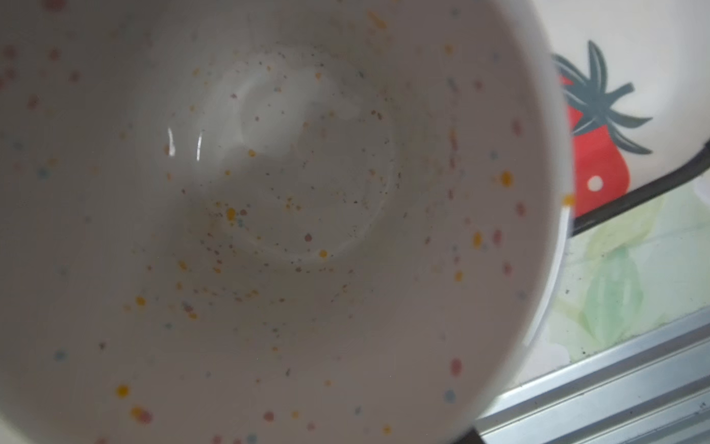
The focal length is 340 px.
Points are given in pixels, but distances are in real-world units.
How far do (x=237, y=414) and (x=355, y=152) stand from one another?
82 mm

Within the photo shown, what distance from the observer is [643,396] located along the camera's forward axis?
18.7cm

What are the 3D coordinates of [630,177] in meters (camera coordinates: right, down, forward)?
(0.111, -0.017, 0.140)

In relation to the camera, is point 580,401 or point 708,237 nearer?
point 708,237

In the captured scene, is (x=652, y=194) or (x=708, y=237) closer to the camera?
(x=652, y=194)

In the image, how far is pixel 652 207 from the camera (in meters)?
0.16

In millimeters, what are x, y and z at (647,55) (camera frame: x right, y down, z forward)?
(116, -62, 136)

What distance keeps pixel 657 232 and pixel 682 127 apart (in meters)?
0.05

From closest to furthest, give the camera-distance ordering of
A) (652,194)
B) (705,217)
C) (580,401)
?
(652,194) → (705,217) → (580,401)

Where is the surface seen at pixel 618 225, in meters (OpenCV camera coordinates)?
(0.121, 0.001, 0.159)

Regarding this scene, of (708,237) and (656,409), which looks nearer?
(708,237)

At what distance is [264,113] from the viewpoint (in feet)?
0.39

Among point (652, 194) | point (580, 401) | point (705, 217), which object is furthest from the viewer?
point (580, 401)

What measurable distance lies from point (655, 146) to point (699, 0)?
0.05 m

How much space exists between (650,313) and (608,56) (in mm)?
119

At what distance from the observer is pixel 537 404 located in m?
0.18

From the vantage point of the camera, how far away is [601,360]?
0.589 feet

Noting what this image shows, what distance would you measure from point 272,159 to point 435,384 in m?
0.09

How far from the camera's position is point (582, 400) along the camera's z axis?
0.18 meters

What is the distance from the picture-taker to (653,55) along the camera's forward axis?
0.445 ft

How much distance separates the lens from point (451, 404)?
62mm

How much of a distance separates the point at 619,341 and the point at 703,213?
2.67 inches

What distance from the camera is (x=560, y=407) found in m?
0.18
